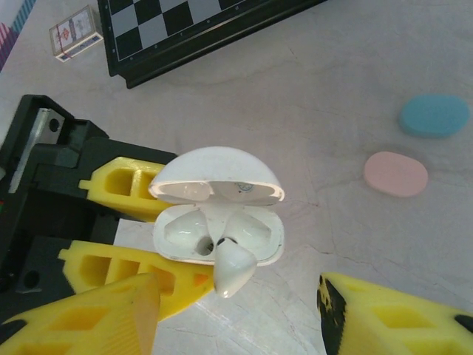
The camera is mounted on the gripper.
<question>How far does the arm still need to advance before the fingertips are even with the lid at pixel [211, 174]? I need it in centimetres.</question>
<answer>1.8 cm</answer>
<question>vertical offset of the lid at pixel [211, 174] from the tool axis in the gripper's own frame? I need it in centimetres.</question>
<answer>up: 3.2 cm</answer>
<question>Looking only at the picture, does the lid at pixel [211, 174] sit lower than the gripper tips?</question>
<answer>no</answer>
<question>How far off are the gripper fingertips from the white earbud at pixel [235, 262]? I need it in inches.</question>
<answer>0.4 in</answer>
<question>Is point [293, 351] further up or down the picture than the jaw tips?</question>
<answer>down</answer>
